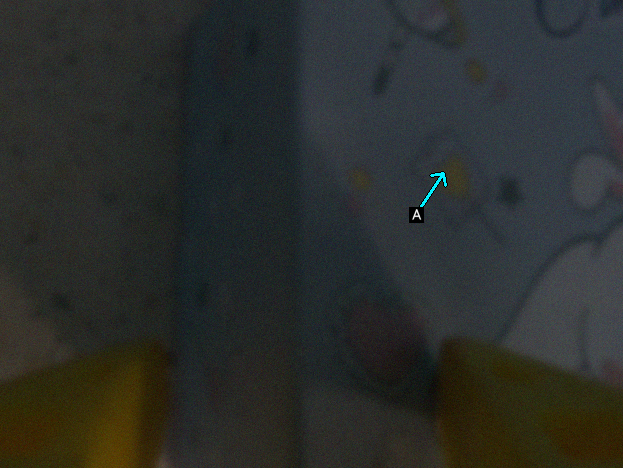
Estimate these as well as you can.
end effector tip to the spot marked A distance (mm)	40
